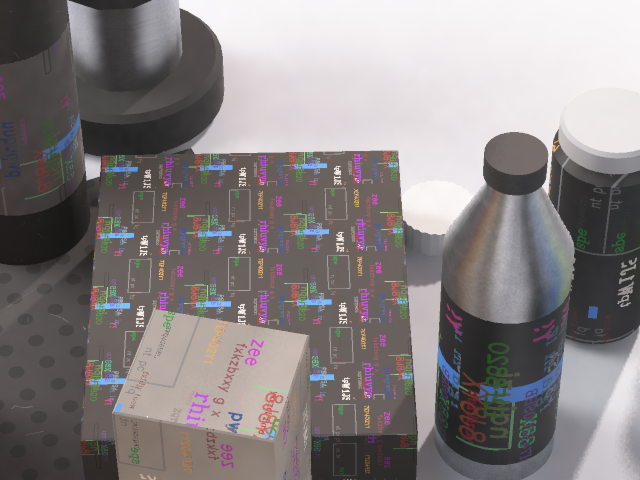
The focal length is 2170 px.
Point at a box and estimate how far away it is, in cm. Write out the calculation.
Location: (265, 272)
Endpoints: (90, 314), (409, 314)
Size in pixels = 409 - 90 = 319 px
Actual size ~ 16.7 cm
Distance = focal length * actual size / size in pixels = 2170 * 16.7 / 319 = 113.6 cm
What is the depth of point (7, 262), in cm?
124.9
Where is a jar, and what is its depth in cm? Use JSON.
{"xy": [600, 210], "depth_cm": 112.6}
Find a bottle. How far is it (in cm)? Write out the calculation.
Location: (503, 319)
Endpoints: (440, 302), (567, 310)
Size in pixels = sqrt((567 - 440)**2 + (310 - 302)**2) = 127 px
Actual size ~ 6.2 cm
Distance = focal length * actual size / size in pixels = 2170 * 6.2 / 127 = 105.9 cm
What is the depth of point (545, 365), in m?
1.080
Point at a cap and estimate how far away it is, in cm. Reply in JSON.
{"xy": [431, 214], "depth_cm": 125.4}
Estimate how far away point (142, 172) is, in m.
1.211
